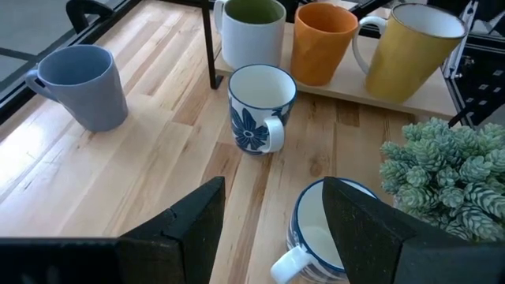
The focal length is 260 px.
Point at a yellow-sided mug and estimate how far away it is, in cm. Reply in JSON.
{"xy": [410, 51], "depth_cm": 33.4}
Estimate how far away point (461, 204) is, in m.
0.234
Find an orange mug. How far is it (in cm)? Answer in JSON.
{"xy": [323, 43], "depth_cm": 35.2}
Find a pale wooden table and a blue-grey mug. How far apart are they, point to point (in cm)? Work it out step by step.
Pale wooden table: pixel (118, 181), depth ≈ 34.1 cm
Blue-grey mug: pixel (83, 85), depth ≈ 31.1 cm
Gap across the image ≈ 12.6 cm
Depth gap = 34.1 − 31.1 = 3.0 cm
Total distance = √(gap across the image² + depth gap²) = √(12.6² + 3.0²) = 13.0 cm
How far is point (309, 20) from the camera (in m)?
0.393
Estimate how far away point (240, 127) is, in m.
0.333
